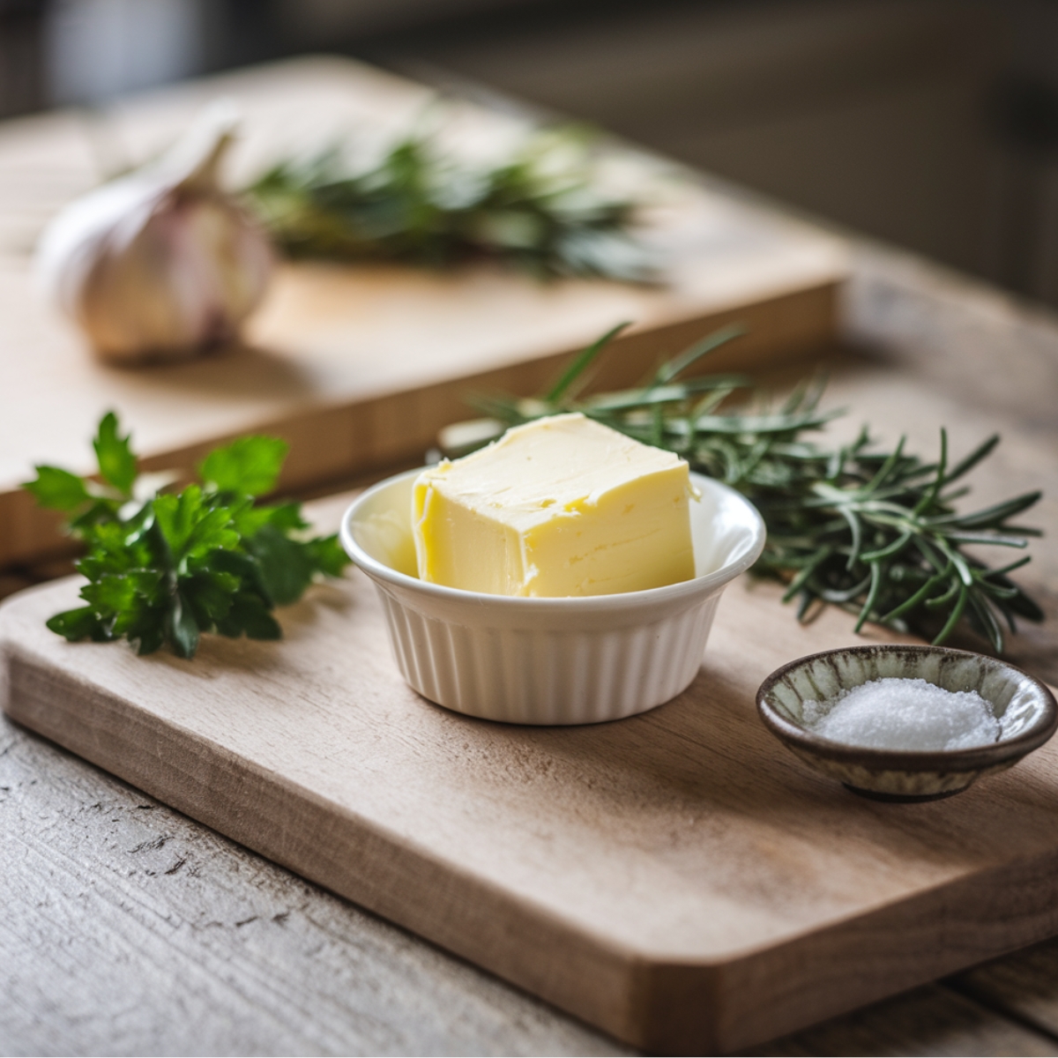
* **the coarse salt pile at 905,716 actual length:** 4.0 centimeters
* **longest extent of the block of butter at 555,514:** 6.0 centimeters
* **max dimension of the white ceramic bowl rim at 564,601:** 8.6 centimeters
